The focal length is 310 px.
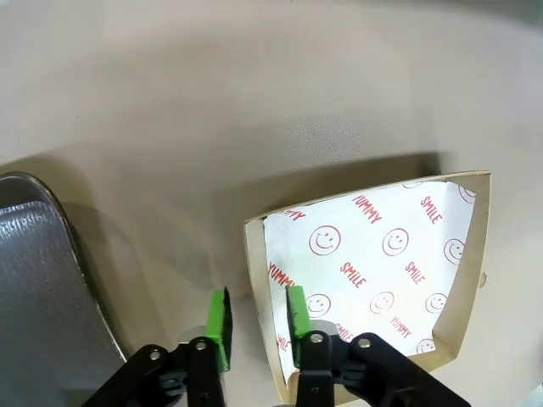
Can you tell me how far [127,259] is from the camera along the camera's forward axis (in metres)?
0.153

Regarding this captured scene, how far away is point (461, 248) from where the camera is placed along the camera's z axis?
164 mm

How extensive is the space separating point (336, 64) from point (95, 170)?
0.130 m

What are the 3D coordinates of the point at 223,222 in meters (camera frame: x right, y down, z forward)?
(-0.024, 0.007, 0.153)

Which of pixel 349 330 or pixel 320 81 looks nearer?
pixel 320 81

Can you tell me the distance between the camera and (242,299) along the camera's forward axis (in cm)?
16.8

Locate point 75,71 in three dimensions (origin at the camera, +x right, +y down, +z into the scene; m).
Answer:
(-0.097, -0.067, 0.119)

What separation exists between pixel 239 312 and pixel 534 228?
0.245m

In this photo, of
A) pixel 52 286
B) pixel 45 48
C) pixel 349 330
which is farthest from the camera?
pixel 349 330

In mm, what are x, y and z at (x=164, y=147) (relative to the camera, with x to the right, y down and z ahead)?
(-51, -29, 138)

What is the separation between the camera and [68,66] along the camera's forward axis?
0.118 metres

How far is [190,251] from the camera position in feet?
0.510

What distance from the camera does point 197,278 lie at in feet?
0.528

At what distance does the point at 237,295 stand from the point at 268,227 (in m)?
0.046

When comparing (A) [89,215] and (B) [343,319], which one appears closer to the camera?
(A) [89,215]

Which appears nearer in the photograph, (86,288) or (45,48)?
(45,48)

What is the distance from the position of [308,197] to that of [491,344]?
0.259 metres

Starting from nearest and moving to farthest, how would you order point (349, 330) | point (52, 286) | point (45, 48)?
point (45, 48)
point (52, 286)
point (349, 330)

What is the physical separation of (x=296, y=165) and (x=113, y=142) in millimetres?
91

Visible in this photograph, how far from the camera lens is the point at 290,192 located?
15.3 cm

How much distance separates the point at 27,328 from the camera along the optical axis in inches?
6.08

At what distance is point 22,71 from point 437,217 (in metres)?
0.252

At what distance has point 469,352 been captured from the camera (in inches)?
8.83
